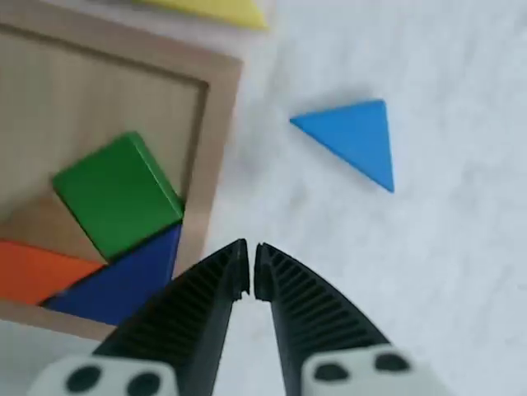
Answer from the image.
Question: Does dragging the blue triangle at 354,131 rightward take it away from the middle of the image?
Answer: yes

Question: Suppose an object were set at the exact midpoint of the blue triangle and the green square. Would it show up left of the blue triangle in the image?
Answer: yes

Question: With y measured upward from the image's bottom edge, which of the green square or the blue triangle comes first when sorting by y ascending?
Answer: the green square

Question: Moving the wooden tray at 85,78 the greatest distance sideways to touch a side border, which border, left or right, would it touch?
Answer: right

